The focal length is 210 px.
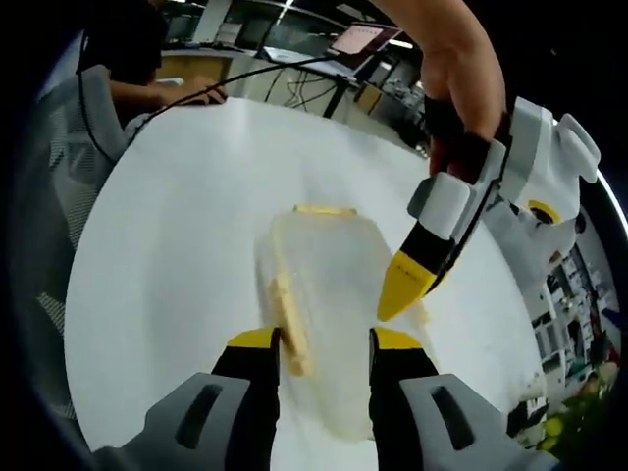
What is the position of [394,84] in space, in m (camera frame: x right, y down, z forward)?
(1.850, -3.945, 4.007)

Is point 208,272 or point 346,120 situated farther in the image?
point 346,120

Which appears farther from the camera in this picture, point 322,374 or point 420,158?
point 420,158

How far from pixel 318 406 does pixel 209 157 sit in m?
0.34

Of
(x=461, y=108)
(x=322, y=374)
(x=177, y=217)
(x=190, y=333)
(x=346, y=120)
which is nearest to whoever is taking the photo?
(x=461, y=108)

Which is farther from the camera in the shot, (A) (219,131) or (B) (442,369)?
(A) (219,131)

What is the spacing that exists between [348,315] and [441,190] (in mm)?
160

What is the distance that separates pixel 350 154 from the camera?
17.82 inches

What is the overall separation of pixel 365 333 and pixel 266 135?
36.8 centimetres

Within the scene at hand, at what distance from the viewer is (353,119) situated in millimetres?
3348

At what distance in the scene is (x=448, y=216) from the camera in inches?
3.56

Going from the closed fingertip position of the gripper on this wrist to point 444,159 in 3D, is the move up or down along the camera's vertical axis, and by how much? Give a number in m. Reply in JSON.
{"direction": "up", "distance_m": 0.112}

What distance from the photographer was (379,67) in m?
3.92

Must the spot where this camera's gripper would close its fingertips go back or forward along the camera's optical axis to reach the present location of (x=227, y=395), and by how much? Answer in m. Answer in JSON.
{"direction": "back", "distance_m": 0.083}

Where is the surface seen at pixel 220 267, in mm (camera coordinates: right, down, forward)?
(-97, 27, 180)

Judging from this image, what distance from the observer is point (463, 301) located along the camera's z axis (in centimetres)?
31.3

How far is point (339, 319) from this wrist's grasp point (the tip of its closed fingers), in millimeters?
78

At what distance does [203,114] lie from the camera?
325 mm

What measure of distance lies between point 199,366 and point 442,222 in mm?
194

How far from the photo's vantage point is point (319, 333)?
18.4cm

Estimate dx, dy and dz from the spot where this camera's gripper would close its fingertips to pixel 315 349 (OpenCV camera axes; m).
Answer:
(-0.018, 0.046, 0.044)

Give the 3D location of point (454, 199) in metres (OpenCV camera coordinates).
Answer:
(0.066, -0.020, 0.088)

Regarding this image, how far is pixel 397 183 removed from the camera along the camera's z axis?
18.62 inches

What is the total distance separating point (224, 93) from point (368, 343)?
0.55 m

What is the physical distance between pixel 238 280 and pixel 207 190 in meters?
0.12

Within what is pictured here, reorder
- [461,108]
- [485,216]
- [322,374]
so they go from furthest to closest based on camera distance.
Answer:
[485,216]
[322,374]
[461,108]

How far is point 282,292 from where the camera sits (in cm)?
11.9
